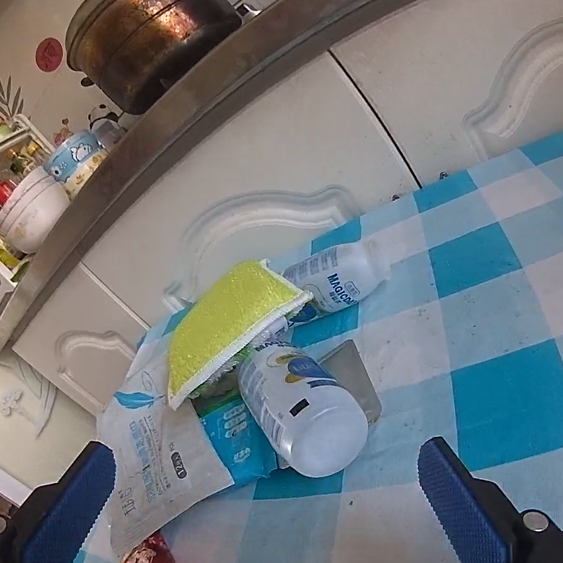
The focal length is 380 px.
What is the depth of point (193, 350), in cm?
20.4
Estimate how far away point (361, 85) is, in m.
0.260
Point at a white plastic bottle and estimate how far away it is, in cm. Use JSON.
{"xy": [316, 426], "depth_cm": 14.2}
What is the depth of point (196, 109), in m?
0.279
